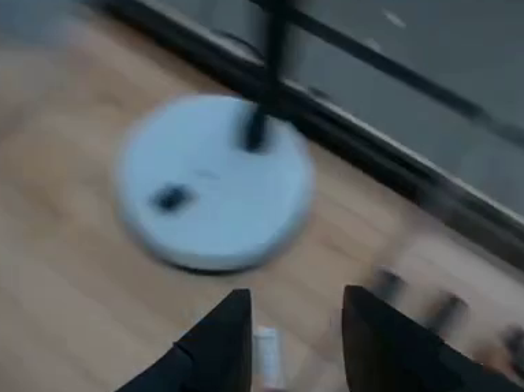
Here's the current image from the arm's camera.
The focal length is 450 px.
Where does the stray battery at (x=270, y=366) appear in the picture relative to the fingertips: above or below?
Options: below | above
below
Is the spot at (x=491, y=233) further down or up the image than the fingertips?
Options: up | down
up
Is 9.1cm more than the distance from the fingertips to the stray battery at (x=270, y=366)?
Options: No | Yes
No
